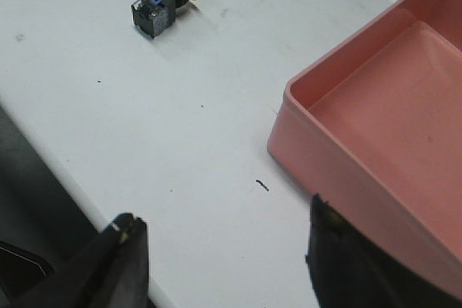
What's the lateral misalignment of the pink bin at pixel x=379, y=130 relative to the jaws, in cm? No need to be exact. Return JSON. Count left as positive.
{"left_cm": -17}
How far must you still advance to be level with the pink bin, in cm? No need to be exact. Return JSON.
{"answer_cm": 31}
